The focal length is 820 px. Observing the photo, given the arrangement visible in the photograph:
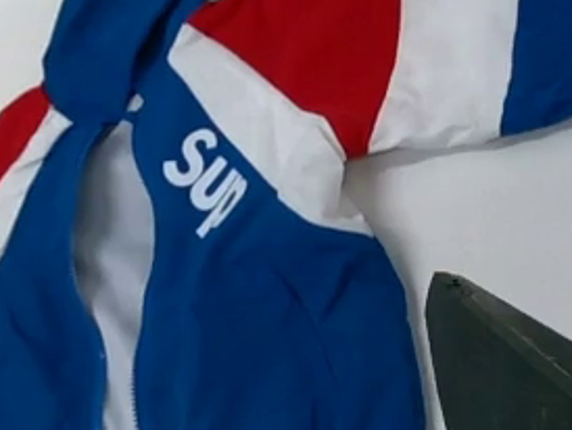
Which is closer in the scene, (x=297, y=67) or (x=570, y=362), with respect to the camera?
(x=570, y=362)

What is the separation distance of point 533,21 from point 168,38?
0.955 feet

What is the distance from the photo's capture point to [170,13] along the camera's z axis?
673mm

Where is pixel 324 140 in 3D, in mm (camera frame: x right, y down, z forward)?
(23, -47, 516)

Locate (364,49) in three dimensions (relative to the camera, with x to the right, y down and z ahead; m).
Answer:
(0.053, -0.115, 0.568)

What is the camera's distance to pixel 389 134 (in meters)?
0.515

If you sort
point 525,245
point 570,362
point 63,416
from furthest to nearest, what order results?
point 63,416 → point 525,245 → point 570,362

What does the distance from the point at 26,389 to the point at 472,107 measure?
36.8 cm

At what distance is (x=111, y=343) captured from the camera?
0.574 meters

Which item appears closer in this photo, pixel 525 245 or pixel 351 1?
pixel 525 245

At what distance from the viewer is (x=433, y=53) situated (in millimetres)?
546

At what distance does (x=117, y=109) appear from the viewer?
0.662 m

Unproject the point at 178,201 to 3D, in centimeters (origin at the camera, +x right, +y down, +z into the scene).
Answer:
(-7.9, -1.0, 59.1)

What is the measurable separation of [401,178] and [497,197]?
2.48 inches

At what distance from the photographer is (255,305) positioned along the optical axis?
515mm

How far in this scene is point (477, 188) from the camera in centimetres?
49.9

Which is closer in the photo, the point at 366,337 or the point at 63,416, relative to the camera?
the point at 366,337

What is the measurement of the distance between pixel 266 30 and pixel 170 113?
0.318ft

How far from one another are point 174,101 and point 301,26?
0.114 m

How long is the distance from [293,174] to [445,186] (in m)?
0.094

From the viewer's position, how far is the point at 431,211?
508 millimetres

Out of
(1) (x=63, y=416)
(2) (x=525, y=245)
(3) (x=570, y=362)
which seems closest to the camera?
(3) (x=570, y=362)

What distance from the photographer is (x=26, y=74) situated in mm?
775
